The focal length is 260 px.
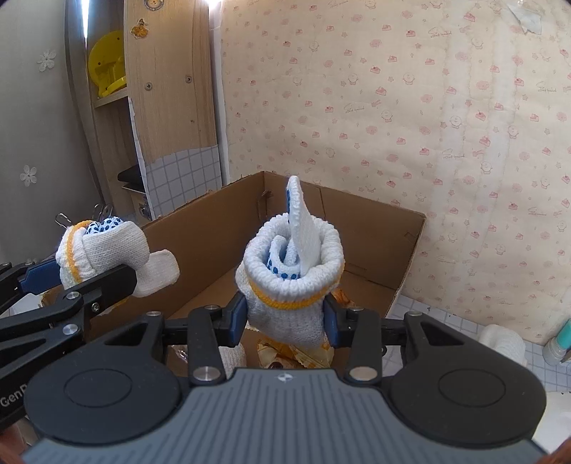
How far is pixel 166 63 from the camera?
0.860 feet

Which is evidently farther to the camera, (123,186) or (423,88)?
(123,186)

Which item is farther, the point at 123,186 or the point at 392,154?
the point at 123,186

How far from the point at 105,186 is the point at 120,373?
517 millimetres

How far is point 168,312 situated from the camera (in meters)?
0.28

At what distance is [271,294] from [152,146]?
28.2 cm

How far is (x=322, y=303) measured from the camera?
115 mm

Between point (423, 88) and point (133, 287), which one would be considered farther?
point (423, 88)

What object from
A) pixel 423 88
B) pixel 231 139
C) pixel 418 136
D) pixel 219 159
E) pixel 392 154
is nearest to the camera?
pixel 423 88

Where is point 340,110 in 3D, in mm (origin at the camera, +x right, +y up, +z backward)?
(56, 127, -255)

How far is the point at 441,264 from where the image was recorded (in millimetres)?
266

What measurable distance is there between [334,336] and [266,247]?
50mm

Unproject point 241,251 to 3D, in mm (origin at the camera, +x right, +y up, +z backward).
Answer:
(-63, -26, -369)

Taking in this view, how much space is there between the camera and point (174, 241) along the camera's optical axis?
26.8 centimetres

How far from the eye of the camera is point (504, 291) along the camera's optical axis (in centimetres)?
22.5

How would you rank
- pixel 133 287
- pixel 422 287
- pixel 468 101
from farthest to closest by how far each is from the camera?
pixel 422 287 → pixel 468 101 → pixel 133 287

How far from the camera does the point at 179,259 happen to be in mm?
278

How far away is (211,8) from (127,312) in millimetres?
401

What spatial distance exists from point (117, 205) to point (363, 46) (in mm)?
491

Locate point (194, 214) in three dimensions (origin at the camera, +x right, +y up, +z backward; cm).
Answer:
(-10.2, 2.0, -28.2)

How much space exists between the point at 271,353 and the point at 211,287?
15.0cm

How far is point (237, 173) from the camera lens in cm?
39.3

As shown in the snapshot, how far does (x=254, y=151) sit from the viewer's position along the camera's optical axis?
350 millimetres
